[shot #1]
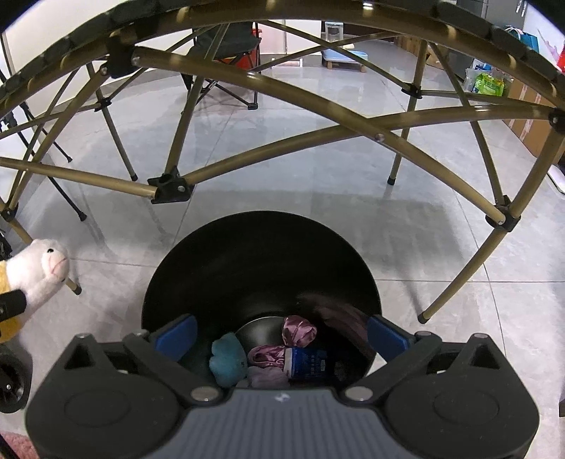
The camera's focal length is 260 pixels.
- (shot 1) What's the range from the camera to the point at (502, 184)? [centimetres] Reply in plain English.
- Depth: 75.6 cm.
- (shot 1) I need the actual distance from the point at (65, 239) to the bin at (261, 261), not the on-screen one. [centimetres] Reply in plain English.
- Just about 73.0 cm.
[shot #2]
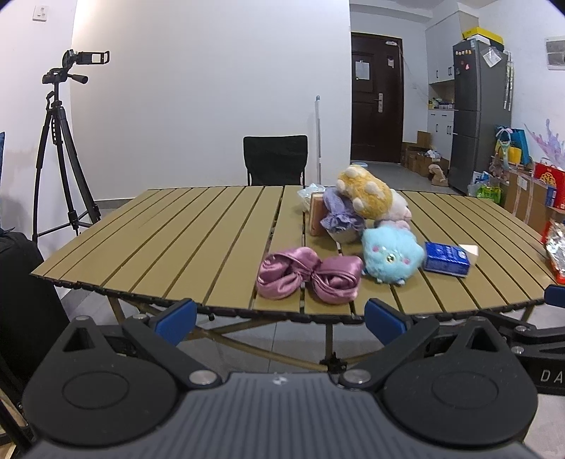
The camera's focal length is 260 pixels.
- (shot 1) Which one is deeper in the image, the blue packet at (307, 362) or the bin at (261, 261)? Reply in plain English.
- The blue packet is further.
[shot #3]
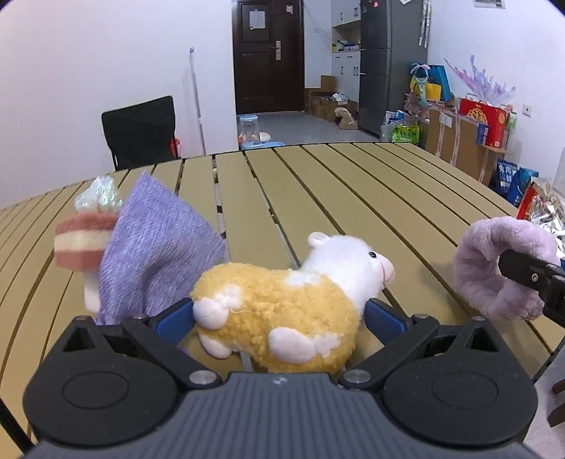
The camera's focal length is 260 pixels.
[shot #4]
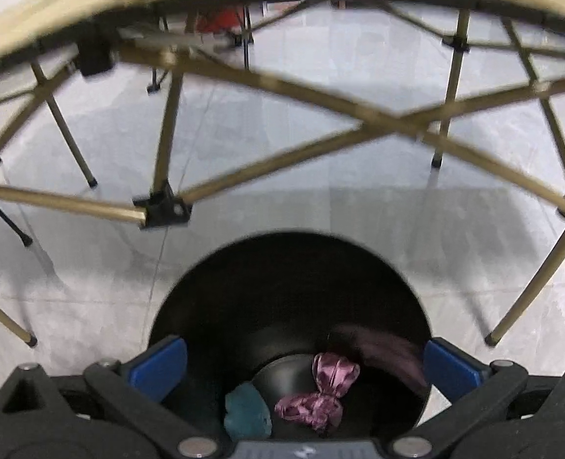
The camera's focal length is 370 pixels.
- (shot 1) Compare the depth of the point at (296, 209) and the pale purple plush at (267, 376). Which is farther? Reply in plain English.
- My answer is the point at (296, 209).
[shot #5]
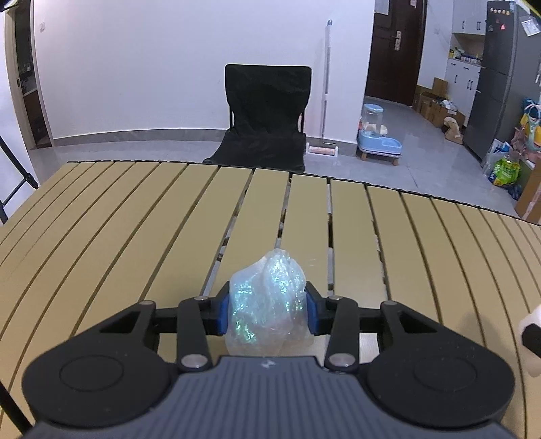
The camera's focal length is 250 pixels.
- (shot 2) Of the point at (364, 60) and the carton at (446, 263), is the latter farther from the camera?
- no
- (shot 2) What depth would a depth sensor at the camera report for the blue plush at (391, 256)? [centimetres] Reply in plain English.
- Around 32.6 cm.
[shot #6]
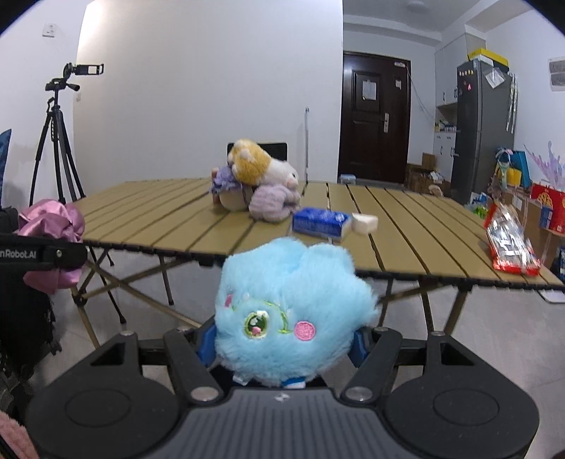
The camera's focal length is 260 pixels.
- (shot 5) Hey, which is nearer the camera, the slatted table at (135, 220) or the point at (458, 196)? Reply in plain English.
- It's the slatted table at (135, 220).
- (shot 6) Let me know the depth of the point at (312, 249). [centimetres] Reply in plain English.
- 13.1 cm, roughly.
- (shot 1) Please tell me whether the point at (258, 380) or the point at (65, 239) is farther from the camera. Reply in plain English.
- The point at (65, 239).
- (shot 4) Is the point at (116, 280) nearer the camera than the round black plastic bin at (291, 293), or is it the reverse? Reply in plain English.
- It looks like the round black plastic bin at (291, 293) is nearer.
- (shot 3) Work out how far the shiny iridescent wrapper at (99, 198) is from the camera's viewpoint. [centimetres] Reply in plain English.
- It's roughly 26.1 cm from the lens.
